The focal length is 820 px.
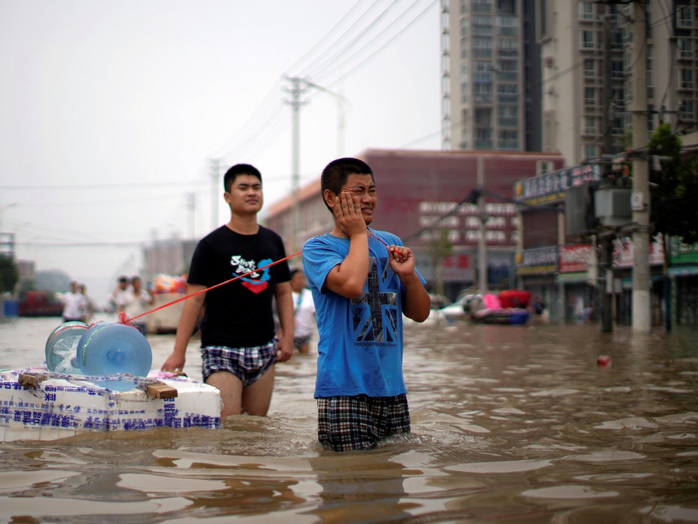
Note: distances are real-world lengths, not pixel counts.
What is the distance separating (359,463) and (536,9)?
2565 centimetres

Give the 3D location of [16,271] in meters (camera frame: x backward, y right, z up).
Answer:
(-78.77, -32.24, -0.89)

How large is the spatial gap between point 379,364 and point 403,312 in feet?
1.32

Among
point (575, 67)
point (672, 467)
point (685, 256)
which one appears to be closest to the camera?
point (672, 467)

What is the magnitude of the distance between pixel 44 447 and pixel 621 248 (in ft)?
117

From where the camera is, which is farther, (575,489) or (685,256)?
(685,256)

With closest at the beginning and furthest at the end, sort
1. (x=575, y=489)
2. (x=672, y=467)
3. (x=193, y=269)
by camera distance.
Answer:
(x=575, y=489) → (x=672, y=467) → (x=193, y=269)

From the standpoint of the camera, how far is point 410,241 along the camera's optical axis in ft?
210

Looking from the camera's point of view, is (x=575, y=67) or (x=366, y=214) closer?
(x=366, y=214)

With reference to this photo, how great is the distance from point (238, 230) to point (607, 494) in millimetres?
3063

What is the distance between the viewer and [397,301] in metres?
3.92

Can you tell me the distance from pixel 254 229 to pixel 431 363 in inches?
295

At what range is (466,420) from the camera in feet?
20.2

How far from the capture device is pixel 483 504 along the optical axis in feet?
10.1

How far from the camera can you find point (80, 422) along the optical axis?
15.2 ft

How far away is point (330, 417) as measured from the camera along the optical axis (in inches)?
149

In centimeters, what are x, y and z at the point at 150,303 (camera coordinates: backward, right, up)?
(-2412, -588, -122)

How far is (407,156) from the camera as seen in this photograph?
66.1 m

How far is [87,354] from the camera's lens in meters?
4.96

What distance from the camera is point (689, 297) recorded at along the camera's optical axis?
3199 cm

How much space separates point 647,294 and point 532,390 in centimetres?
1442

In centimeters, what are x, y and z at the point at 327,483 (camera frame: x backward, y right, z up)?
(-348, -9, -94)

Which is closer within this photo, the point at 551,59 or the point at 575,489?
the point at 575,489
